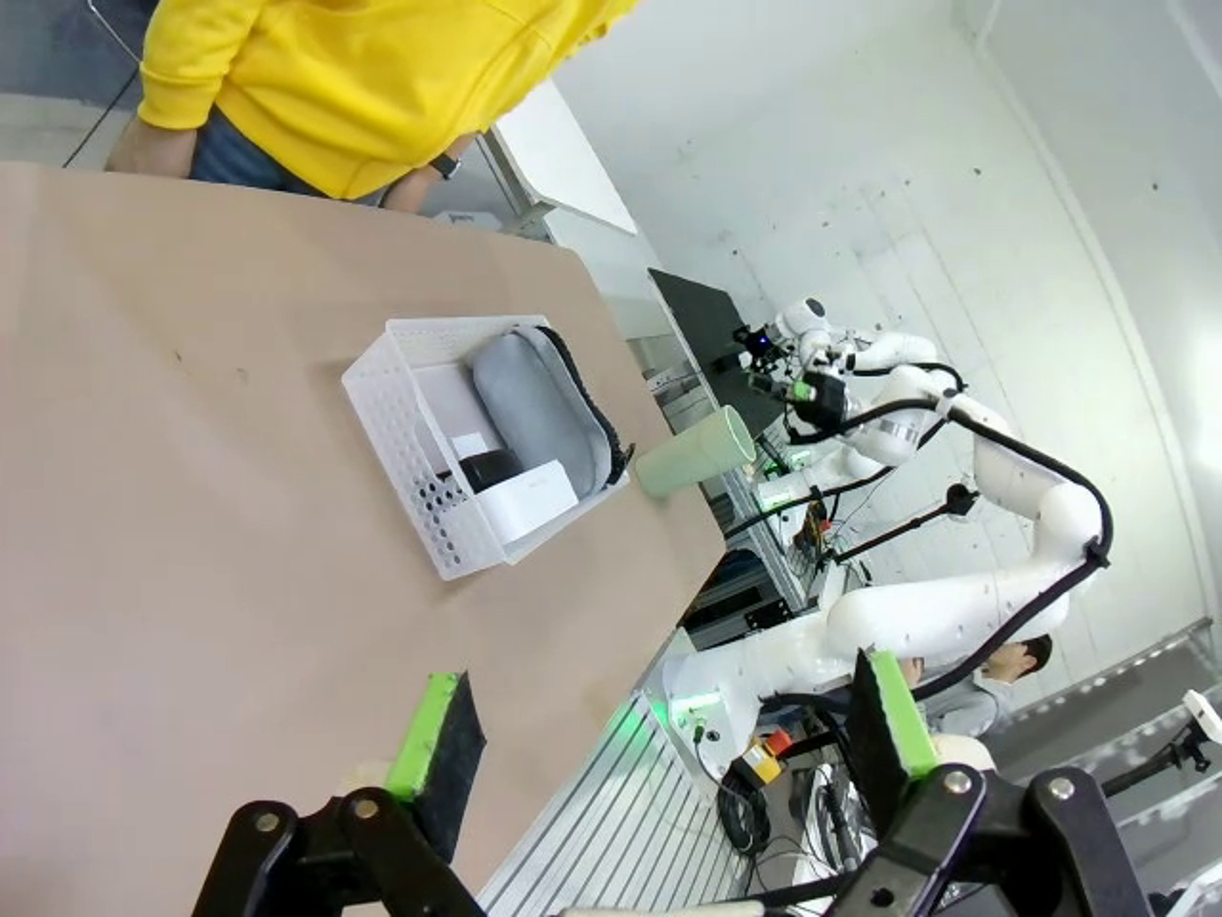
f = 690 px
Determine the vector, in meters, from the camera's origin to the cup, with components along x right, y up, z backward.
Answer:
(0.145, 0.029, -0.953)
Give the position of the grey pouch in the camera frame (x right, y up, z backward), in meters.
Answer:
(-0.067, 0.054, -0.701)
